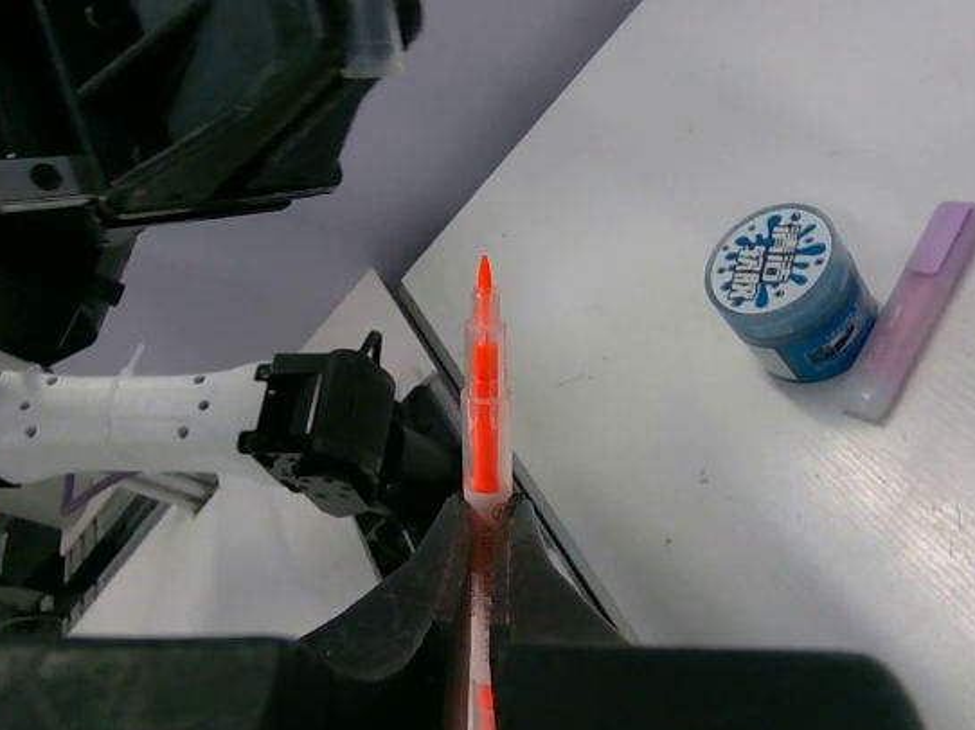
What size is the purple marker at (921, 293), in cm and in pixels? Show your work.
Real size: about 11.6 cm
Endpoints: (856, 417), (969, 203)
Apparent size = sqrt((969 - 856)^2 + (417 - 203)^2) = 242 px
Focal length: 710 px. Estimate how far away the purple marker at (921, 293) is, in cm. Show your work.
Depth = focal length * real size / apparent size = 710 * 11.6 / 242 = 34.0 cm
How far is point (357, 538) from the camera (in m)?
0.56
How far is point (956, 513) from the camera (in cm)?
30.1
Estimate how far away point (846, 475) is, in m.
0.34
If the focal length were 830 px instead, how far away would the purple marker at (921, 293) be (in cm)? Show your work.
Depth = focal length * real size / apparent size = 830 * 11.6 / 242 = 39.8 cm
